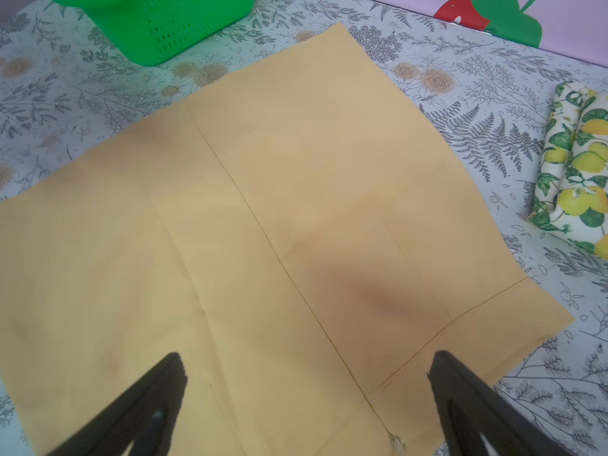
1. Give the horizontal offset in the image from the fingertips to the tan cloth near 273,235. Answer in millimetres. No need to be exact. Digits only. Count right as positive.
-36
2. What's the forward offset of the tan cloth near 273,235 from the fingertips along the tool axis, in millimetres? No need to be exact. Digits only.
157
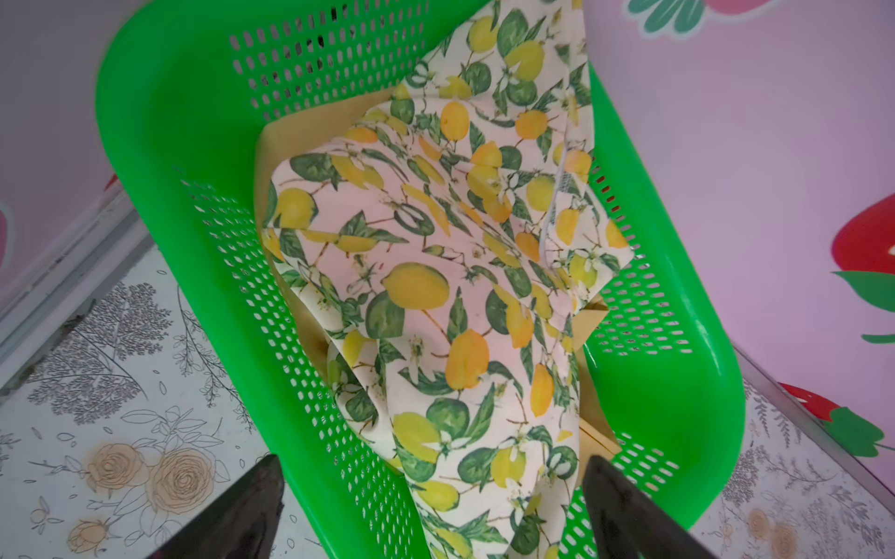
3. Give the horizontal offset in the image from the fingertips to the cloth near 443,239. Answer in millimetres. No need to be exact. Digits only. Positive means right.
+3
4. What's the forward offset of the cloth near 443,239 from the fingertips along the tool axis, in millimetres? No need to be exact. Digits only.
81
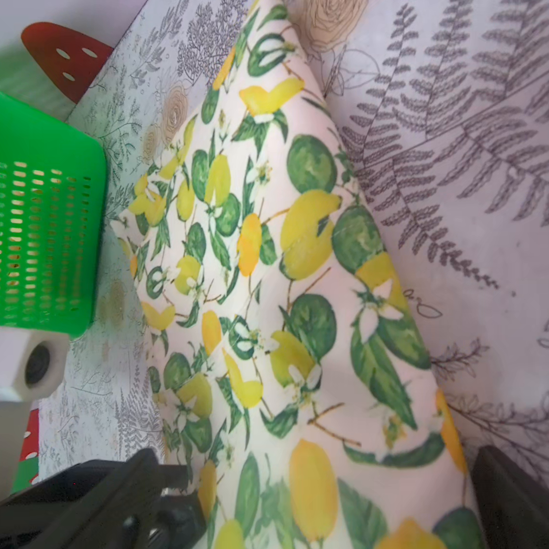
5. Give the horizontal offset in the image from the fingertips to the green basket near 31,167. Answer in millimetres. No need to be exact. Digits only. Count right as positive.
-241
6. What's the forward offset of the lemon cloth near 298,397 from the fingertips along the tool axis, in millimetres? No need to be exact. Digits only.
22
